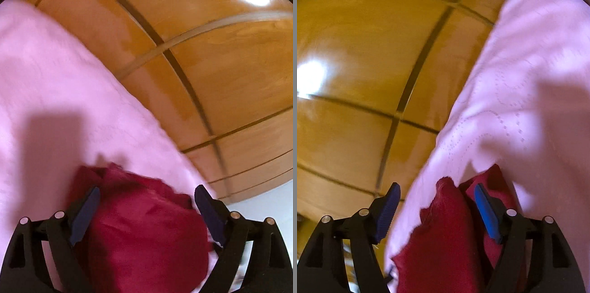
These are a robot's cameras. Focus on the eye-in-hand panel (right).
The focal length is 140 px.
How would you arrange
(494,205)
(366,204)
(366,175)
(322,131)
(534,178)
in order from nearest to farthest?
(494,205)
(534,178)
(322,131)
(366,175)
(366,204)

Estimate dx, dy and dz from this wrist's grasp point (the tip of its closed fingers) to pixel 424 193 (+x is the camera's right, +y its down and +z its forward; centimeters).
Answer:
(-4.5, 8.2, 21.7)

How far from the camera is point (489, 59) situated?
226mm

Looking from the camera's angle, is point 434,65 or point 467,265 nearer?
point 467,265

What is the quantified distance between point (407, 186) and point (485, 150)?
468 mm

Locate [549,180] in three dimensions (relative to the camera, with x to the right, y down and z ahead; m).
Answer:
(0.091, 0.028, 0.090)

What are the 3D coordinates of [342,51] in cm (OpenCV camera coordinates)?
(-27.9, -27.1, 24.1)

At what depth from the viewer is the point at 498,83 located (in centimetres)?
19.4

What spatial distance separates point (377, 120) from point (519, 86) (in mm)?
382

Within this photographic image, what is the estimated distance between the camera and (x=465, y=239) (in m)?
0.11

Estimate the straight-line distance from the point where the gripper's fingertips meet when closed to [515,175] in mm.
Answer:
79

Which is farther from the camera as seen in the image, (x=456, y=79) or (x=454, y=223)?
(x=456, y=79)

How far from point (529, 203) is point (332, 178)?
70.6cm

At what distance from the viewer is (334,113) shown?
336mm

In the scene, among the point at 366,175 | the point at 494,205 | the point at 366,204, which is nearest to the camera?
the point at 494,205

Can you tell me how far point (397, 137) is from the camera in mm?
434

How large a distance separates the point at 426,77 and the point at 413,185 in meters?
0.36

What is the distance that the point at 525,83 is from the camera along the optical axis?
143mm

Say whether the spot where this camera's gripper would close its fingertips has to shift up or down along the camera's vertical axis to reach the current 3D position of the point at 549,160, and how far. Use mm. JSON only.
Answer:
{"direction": "up", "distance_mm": 29}

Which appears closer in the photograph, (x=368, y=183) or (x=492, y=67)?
(x=492, y=67)

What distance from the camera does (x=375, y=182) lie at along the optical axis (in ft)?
1.72

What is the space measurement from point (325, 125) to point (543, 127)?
1.849ft

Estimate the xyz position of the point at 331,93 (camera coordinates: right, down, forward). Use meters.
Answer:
(-0.343, -0.166, 0.300)

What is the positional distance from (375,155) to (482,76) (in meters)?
0.42

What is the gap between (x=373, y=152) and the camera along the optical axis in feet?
1.47

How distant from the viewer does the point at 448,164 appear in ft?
0.91

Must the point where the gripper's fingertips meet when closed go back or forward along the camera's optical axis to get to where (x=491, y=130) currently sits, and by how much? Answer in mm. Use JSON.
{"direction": "forward", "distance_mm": 54}
